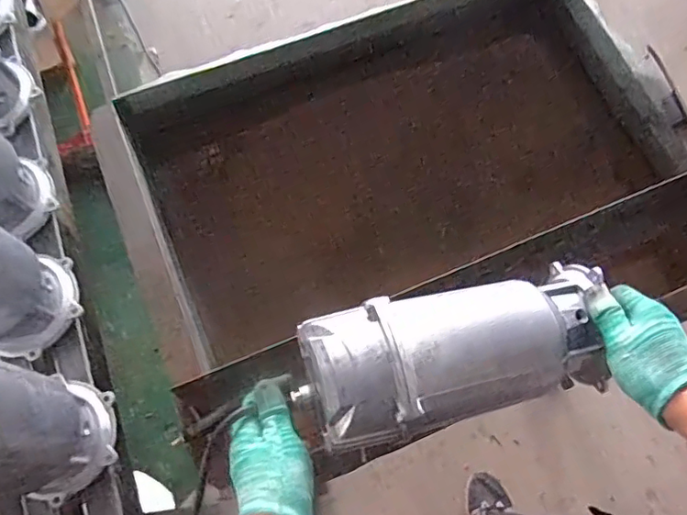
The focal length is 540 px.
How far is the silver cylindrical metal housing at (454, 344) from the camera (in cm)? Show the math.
Endpoints: (301, 388), (591, 322)
Real size ≈ 28.9 cm
Size in pixels = √((591 − 301)² + (388 − 322)²) = 297 px
Depth = focal length × real size / size in pixels = 540 × 28.9 / 297 = 52.5 cm
